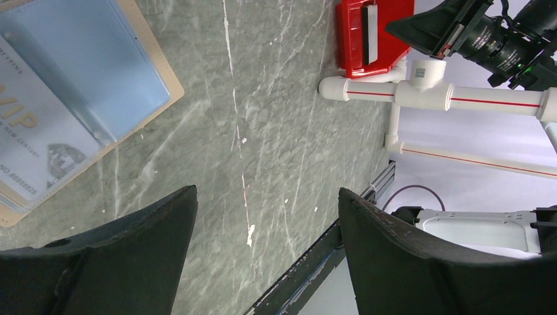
Q1. Find the difference in distance from the camera, the surface at (516,123) versus the surface at (213,40).
A1. 40.2 cm

Q2. Along the viewing direction, how far away is the surface at (430,242)?
A2. 7.9 cm

Q3. If I'm looking through this camera, how far away is the surface at (267,162)?
A3. 38.5 cm

Q4. Please identify which of the surface at (335,290) and the surface at (403,235) is nearest the camera.
A4. the surface at (403,235)

Q5. What depth does the camera see the surface at (502,48) at?
A5. 40.7 cm

